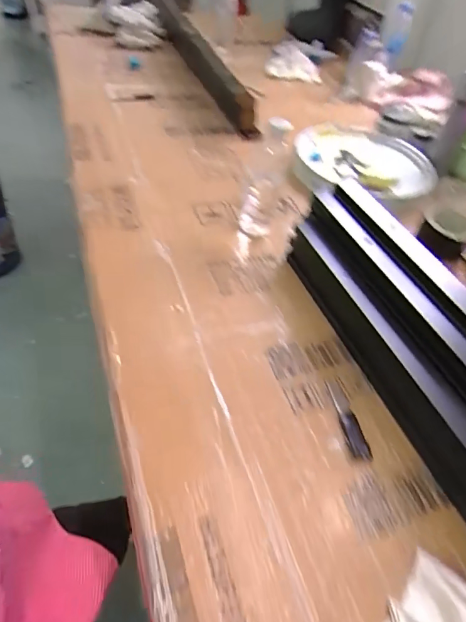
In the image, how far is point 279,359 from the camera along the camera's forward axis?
538mm

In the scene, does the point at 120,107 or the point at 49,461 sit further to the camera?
the point at 49,461

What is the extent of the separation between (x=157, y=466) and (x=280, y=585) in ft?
0.52

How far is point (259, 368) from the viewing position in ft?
1.73

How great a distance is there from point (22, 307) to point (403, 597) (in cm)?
152.2

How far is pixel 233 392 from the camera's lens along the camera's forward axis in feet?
1.64

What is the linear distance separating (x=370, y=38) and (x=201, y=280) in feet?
2.98

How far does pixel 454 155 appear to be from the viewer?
84.4 centimetres

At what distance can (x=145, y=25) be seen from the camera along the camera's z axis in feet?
3.84

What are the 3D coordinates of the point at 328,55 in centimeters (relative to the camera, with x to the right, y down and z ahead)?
(29.8, -79.6, 129.2)

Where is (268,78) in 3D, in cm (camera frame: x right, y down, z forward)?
(10.2, -66.1, 117.7)

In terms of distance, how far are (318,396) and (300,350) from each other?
71mm

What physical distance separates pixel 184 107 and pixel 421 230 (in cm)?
63.8

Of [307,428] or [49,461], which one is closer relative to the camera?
[307,428]

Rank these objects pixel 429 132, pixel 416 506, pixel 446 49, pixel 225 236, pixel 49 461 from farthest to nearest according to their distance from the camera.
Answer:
pixel 49 461, pixel 446 49, pixel 429 132, pixel 225 236, pixel 416 506

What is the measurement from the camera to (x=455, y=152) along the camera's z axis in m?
0.84

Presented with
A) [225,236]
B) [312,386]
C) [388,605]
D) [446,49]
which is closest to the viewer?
[388,605]

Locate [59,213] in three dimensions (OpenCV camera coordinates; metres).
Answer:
(-0.727, -0.406, 1.735)

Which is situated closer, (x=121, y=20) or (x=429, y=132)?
(x=429, y=132)

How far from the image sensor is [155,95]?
0.99 m

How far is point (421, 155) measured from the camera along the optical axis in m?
0.84

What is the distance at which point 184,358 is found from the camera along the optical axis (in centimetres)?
53.1

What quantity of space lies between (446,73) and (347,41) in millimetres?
363
